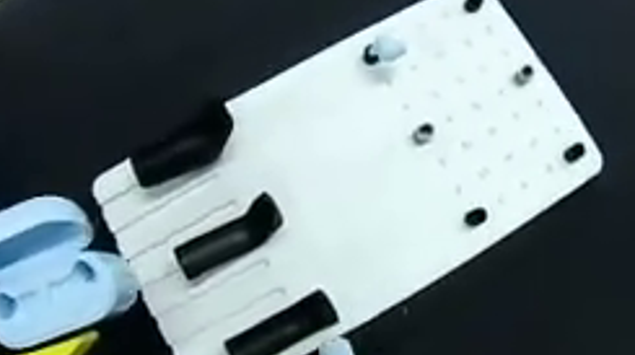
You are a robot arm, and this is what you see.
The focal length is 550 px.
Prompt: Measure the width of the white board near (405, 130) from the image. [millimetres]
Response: 158 millimetres

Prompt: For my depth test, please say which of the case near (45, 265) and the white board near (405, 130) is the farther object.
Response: the white board

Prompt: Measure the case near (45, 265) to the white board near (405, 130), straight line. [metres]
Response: 0.233 metres

